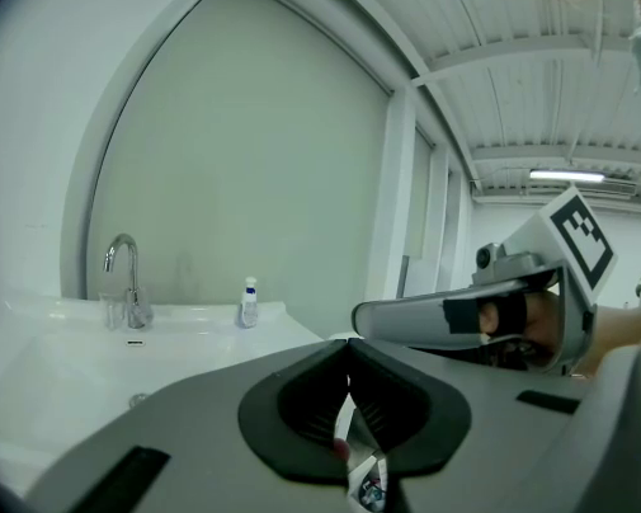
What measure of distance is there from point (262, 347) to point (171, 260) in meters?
0.459

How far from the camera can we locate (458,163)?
84.90 inches

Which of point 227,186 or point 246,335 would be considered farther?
point 227,186

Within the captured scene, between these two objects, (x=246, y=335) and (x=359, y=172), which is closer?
(x=246, y=335)

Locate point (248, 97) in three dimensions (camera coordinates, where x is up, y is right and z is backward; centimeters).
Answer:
(69.3, -33.7, -67.8)

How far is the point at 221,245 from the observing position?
73.2cm

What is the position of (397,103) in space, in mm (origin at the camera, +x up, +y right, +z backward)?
(1266, 603, -1229)

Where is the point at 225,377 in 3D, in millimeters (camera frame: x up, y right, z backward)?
(-51, -42, -71)

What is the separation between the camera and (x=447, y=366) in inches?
2.64

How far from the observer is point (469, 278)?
3031 millimetres

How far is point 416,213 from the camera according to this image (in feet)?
5.870

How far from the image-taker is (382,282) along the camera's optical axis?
49.65 inches

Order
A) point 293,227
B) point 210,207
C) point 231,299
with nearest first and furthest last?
point 210,207, point 231,299, point 293,227

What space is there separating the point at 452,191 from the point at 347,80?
228.7 centimetres

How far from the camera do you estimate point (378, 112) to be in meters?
1.221

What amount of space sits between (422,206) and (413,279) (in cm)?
84.1

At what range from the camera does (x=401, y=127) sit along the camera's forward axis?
3.976 feet

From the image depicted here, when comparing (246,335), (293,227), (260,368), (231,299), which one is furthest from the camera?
(293,227)

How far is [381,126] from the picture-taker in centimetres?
125.6

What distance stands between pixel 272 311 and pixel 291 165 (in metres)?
0.665

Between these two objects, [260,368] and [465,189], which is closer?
[260,368]

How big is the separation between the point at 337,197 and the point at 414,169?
1.170 meters

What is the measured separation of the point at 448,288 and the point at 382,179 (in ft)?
6.642
